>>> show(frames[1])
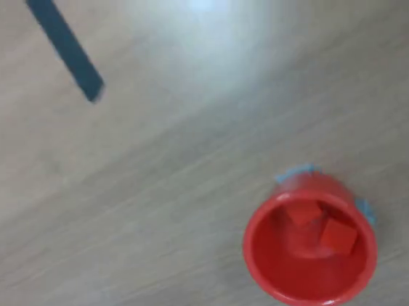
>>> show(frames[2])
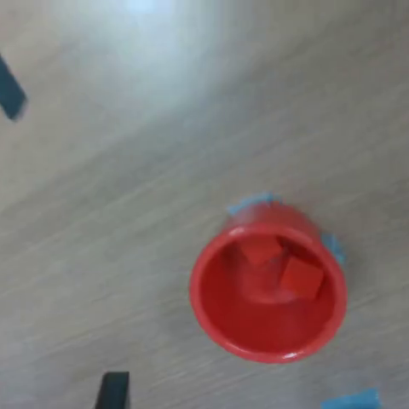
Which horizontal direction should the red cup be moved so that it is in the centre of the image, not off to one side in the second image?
Left.
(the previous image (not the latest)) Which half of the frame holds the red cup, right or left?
Right.
